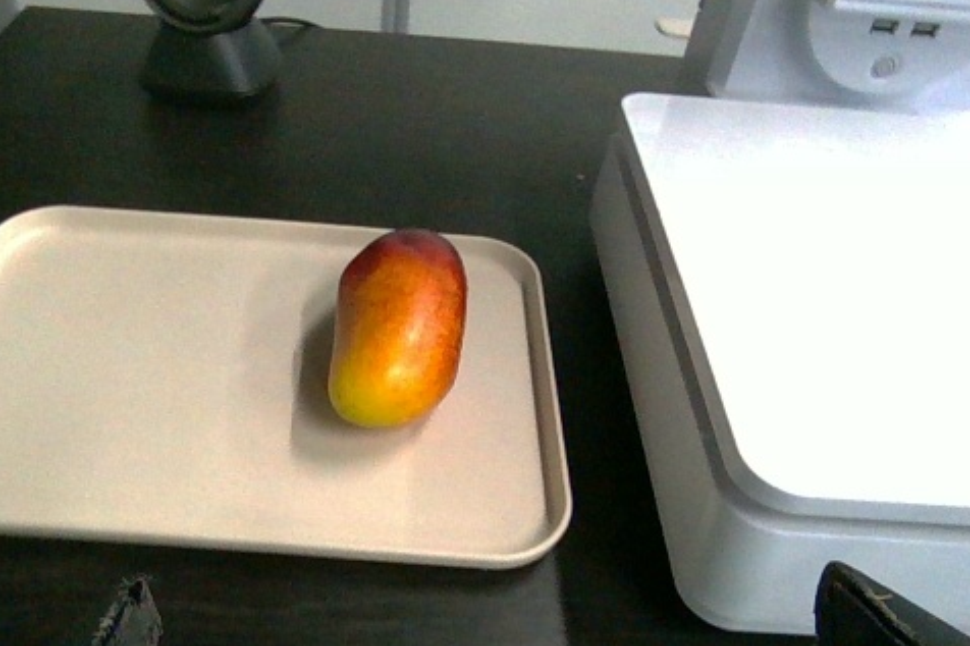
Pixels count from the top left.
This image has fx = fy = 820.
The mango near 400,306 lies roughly 10.4 inches from the fingertips.
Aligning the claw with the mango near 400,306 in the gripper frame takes 0.5 inches left and 2.9 inches down.
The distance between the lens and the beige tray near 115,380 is 15.2 inches.
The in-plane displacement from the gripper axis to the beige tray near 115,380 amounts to 5.8 inches left and 4.5 inches down.
